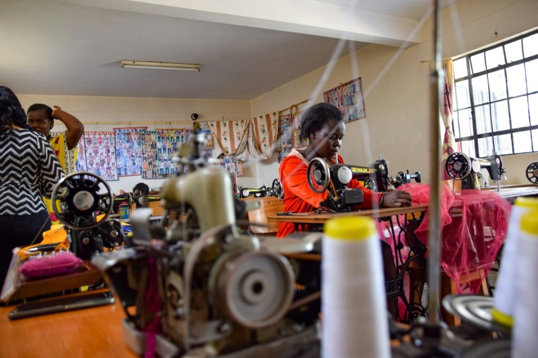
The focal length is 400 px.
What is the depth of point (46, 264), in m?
1.223
